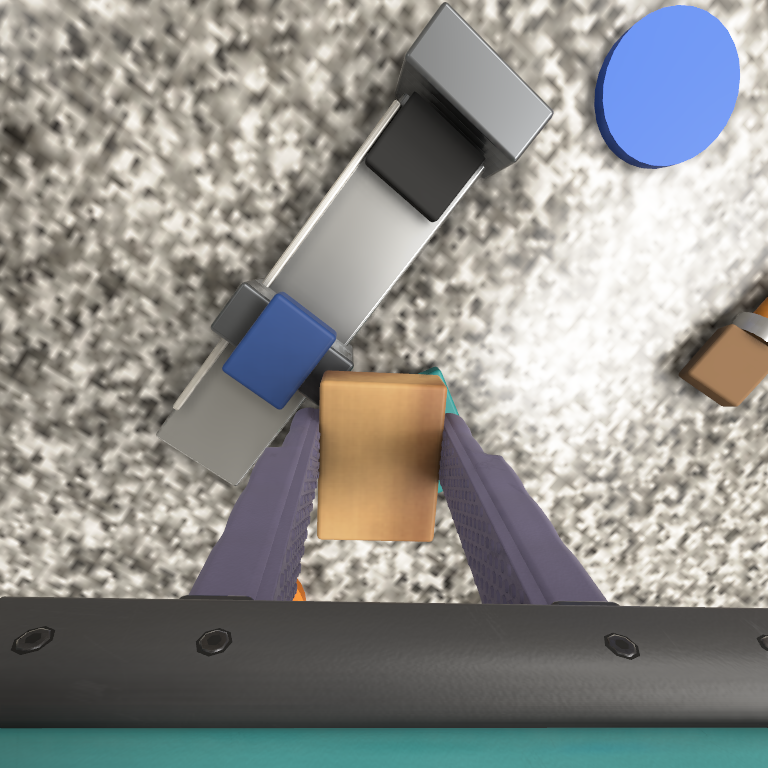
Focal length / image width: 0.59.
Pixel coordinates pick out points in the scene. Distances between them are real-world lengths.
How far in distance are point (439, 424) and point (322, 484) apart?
2.11 inches

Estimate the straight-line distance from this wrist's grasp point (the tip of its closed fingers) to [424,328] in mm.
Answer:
74

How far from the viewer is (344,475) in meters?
0.19

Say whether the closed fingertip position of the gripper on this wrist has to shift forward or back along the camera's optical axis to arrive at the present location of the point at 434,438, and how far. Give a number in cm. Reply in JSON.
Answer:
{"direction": "back", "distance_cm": 2.0}

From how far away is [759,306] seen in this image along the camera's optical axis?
0.25 metres

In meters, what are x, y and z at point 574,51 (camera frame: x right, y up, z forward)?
(0.091, 0.159, 0.223)

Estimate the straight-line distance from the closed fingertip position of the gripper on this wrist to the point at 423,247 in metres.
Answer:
0.09

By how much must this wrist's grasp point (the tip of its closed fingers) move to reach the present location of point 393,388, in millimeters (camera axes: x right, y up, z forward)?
(6, 21, -26)

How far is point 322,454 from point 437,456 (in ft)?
0.15

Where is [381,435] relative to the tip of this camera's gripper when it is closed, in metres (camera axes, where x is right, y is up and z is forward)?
(0.001, 0.003, -0.021)

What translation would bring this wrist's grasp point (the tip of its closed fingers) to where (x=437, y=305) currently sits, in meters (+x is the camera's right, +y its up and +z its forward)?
(0.031, 0.065, 0.042)

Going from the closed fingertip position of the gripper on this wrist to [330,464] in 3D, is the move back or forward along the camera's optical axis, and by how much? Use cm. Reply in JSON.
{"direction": "back", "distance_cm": 1.9}

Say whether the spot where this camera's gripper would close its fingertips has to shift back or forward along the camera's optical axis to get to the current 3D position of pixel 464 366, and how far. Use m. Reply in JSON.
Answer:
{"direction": "forward", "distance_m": 0.052}

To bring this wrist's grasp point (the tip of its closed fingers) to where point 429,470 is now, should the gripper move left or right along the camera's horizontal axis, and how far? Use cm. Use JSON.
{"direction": "right", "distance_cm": 2.1}

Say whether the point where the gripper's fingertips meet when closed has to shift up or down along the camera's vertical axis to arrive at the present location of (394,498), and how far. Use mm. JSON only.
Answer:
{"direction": "down", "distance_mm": 24}

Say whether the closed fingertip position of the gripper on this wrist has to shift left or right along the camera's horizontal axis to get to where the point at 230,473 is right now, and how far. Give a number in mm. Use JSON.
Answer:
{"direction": "left", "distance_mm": 79}

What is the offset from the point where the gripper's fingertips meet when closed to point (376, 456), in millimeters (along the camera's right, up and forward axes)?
(-1, -6, -19)

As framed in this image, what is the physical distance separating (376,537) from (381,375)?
6.9cm

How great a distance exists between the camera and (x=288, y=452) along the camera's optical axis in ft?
0.50

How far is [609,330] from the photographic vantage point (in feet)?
0.85
